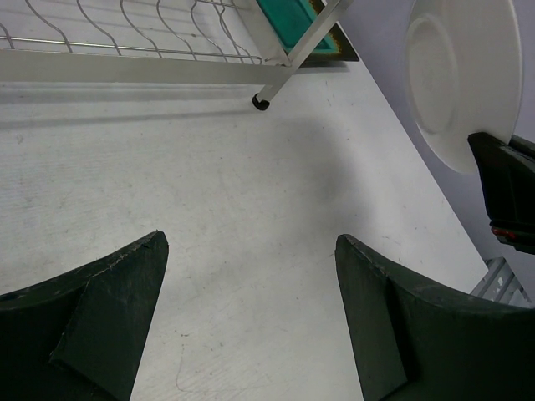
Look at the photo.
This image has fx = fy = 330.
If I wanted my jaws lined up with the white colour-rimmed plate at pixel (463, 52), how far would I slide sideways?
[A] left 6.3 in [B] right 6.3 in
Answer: [B] right 6.3 in
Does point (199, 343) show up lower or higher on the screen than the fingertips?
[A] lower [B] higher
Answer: [A] lower
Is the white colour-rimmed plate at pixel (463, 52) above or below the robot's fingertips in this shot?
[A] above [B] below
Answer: [A] above
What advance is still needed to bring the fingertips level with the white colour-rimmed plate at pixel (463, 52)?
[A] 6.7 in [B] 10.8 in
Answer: [A] 6.7 in
